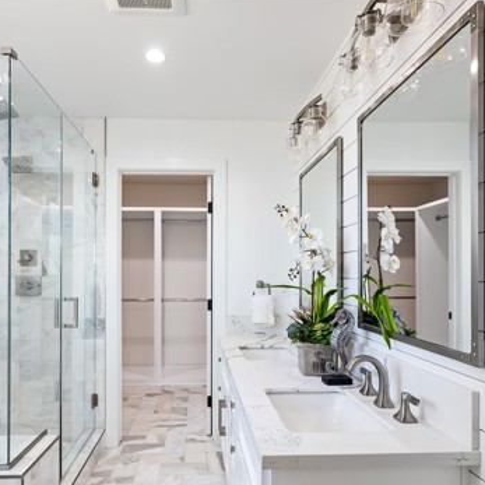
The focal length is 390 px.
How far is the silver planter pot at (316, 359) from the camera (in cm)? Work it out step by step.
Endpoints: (296, 358), (333, 358)
Real span ≈ 16.8 cm
Span in the image = 333 - 296 = 37 px
Depth = focal length × real span / span in the image = 390 × 16.8 / 37 = 177.1 cm
